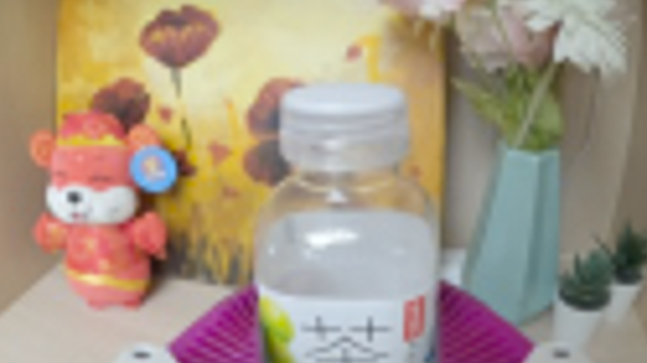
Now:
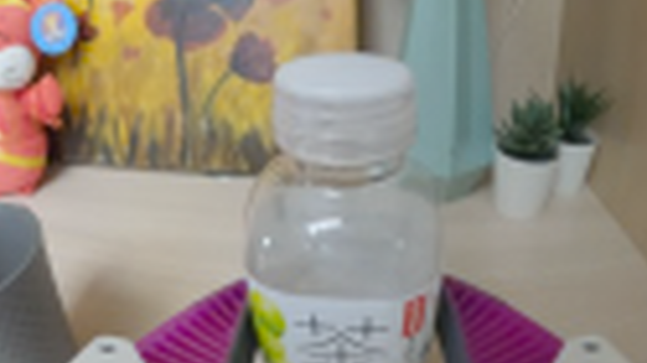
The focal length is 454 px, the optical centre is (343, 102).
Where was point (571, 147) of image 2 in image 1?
[623, 287]
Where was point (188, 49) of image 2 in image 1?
hidden
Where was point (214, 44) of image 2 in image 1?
hidden
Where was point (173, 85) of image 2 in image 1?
hidden
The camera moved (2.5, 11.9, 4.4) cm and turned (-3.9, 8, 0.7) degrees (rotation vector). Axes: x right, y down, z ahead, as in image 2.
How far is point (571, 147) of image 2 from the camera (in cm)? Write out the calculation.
Match in image 1: (623, 287)
Lens distortion: too large to triangulate
Estimated depth ≈ 38.0 cm
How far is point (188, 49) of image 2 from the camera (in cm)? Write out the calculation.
Match in image 1: hidden, so can't triangulate
Estimated depth ≈ 42.0 cm
